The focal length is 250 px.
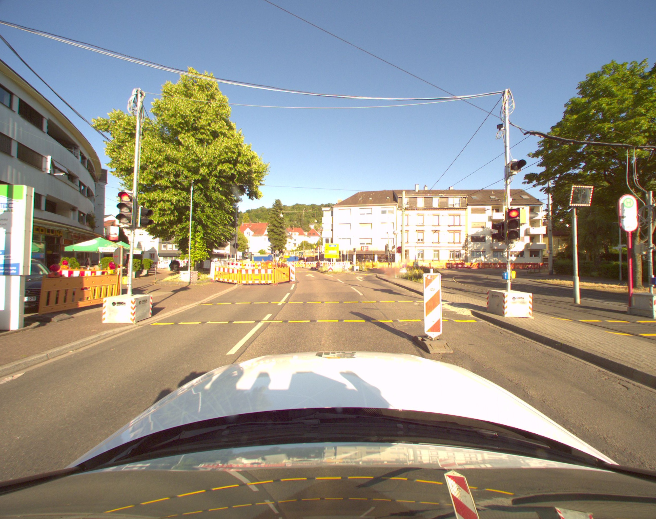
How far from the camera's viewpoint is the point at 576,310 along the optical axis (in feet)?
26.4

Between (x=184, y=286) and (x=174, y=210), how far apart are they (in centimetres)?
501

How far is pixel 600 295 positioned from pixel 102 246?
93.8 ft

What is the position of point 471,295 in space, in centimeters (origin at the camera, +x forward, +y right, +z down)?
(1121, 635, 167)

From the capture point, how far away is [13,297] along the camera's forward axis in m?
5.25

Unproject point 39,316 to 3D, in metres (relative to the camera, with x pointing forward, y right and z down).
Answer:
(6.08, -7.26, 1.42)

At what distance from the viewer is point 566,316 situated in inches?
280

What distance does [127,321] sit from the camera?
20.0ft

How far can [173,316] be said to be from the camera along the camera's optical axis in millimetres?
6924

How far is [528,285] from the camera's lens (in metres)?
16.2

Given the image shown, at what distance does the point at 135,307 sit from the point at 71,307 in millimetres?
2513

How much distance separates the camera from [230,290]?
1292 cm

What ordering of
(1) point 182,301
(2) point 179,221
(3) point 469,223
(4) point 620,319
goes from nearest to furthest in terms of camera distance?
(4) point 620,319 < (1) point 182,301 < (2) point 179,221 < (3) point 469,223

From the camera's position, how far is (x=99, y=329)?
552 centimetres

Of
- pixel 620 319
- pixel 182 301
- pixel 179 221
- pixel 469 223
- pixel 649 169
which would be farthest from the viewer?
pixel 469 223

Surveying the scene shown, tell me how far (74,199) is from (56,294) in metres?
21.0

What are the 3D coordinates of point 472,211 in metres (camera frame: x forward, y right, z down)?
(46.91, 26.83, -8.82)

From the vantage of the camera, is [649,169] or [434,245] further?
[434,245]

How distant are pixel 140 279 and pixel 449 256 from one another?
4647 cm

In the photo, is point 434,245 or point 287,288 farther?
point 434,245

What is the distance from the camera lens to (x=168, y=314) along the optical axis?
7314 millimetres

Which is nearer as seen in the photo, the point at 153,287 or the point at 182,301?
the point at 182,301

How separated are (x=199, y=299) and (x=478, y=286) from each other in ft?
50.7
